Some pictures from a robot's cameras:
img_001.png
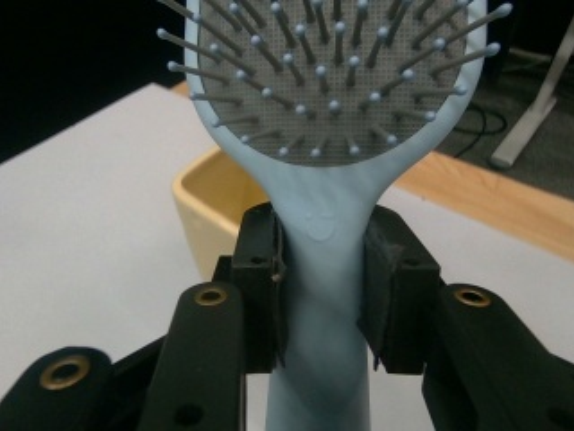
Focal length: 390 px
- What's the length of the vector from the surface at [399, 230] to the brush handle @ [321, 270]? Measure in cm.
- 1.8 centimetres
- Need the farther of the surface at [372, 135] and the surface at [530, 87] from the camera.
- The surface at [530, 87]
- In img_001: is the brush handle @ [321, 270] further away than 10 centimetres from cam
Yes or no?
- No
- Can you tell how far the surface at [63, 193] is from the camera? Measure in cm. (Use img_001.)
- 38.9 centimetres
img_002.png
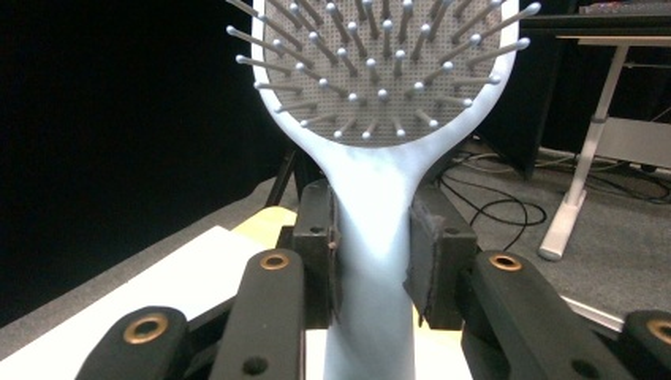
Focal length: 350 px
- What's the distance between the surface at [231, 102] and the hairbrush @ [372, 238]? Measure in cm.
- 122.9 centimetres
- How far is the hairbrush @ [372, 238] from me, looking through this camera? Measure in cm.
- 8.7 centimetres
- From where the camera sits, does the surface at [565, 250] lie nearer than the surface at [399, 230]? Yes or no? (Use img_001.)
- No
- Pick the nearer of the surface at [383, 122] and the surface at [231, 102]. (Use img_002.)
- The surface at [383, 122]
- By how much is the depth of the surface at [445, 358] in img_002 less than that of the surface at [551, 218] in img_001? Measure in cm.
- 8.3 centimetres
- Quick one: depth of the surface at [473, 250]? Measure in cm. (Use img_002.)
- 7.2 centimetres
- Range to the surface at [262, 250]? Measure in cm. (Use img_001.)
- 7.3 centimetres
